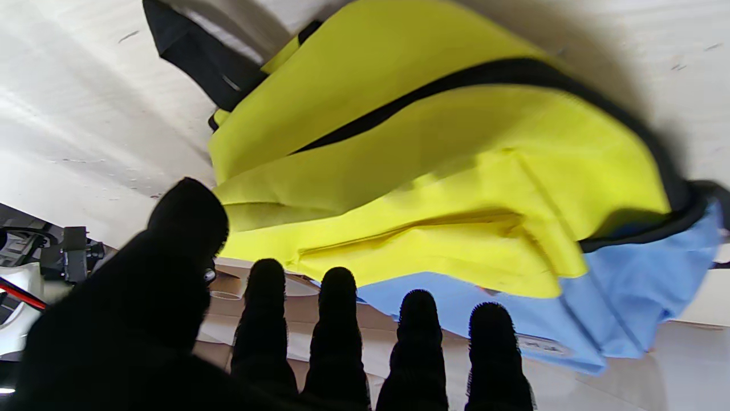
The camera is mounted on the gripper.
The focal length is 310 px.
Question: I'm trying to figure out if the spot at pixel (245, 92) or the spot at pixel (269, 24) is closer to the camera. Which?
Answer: The spot at pixel (269, 24).

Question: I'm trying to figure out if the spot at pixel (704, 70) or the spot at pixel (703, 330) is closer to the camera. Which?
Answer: The spot at pixel (704, 70).

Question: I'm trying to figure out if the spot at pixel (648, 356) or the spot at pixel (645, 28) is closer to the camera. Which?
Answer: The spot at pixel (645, 28).

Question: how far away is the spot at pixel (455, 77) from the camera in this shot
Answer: About 13.3 cm.

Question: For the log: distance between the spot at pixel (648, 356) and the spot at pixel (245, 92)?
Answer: About 70.7 cm.

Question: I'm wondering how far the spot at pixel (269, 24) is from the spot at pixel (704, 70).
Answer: About 20.4 cm.

